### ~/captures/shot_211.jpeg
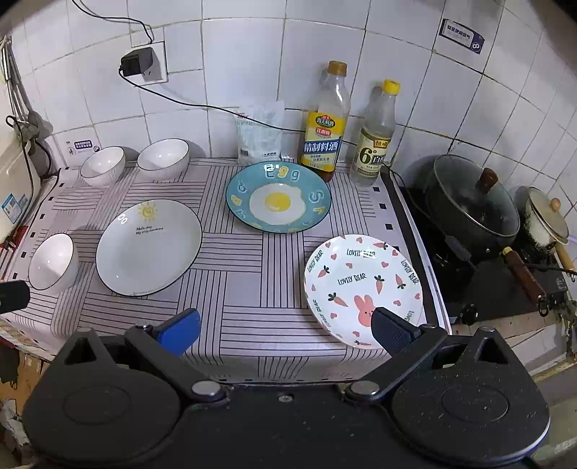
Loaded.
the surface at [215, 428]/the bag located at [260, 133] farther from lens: the bag located at [260, 133]
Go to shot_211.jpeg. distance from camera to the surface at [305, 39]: 387 millimeters
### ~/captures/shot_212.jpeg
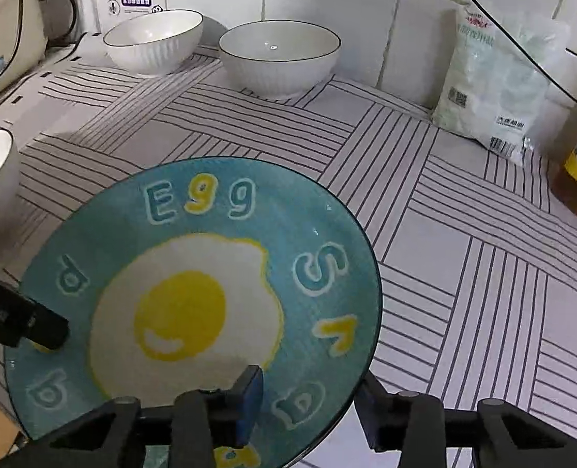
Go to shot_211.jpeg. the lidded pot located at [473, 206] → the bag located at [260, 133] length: 477 millimeters
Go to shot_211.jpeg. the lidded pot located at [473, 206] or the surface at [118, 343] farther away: the lidded pot located at [473, 206]
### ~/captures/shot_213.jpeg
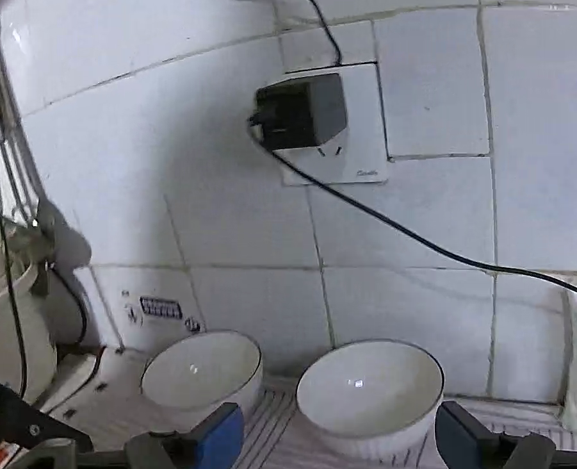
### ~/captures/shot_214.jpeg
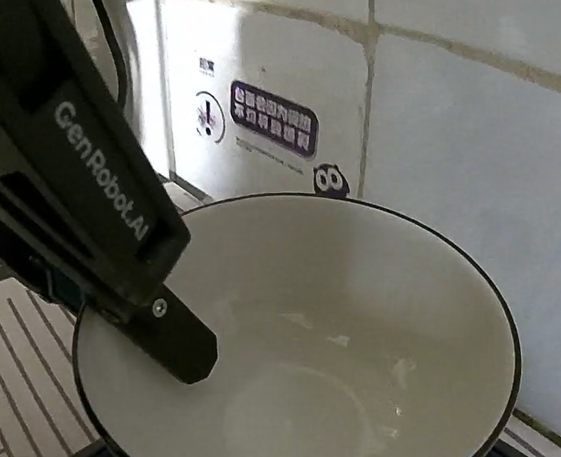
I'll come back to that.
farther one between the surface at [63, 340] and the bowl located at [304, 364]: the surface at [63, 340]
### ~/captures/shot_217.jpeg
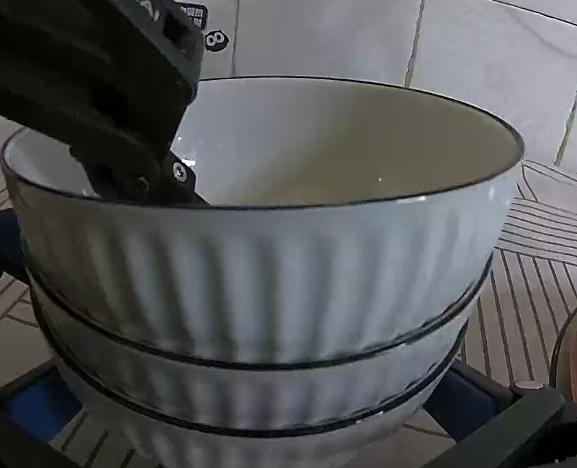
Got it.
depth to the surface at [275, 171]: 172 millimeters
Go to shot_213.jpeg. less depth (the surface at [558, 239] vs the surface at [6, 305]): the surface at [558, 239]
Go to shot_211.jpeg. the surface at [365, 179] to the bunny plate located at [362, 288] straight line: 263 millimeters
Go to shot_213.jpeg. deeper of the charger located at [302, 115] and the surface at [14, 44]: the surface at [14, 44]
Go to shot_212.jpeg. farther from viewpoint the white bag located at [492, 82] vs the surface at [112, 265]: the white bag located at [492, 82]
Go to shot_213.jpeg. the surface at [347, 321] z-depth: 433 millimeters
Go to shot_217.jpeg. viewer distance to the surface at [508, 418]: 77 millimeters
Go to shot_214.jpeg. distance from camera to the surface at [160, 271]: 132 millimeters
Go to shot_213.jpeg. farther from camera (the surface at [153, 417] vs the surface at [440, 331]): the surface at [153, 417]
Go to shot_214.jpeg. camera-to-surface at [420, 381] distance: 144 millimeters
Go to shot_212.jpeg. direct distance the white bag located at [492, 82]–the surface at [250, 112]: 226 millimeters
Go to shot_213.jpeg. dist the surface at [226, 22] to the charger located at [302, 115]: 140 millimeters
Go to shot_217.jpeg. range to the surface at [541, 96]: 401 millimeters
